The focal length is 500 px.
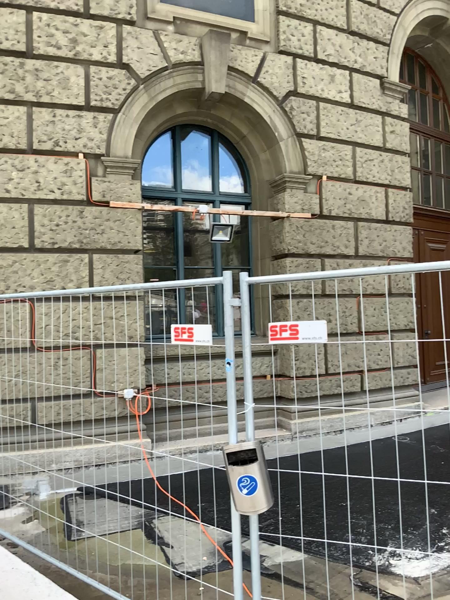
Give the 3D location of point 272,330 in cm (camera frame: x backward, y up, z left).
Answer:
(-234, -15, -22)

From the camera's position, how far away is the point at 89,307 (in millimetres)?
3229

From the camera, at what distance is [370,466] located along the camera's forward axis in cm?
218

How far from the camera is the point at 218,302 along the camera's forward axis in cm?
238

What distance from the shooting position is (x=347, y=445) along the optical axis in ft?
7.22

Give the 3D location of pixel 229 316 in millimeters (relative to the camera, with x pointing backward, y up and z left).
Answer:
(-2338, -85, -18)

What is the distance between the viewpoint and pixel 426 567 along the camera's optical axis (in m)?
2.92

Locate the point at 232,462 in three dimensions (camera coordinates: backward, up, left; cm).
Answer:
(-217, -71, -3)

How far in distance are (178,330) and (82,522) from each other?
100 inches

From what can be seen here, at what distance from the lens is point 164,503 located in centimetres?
430

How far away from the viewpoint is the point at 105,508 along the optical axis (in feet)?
13.8

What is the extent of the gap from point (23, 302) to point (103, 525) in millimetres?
2026

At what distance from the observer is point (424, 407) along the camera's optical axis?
2092mm

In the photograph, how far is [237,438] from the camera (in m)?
2.32

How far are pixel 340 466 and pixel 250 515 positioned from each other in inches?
17.9

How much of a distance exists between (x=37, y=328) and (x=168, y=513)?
197 cm
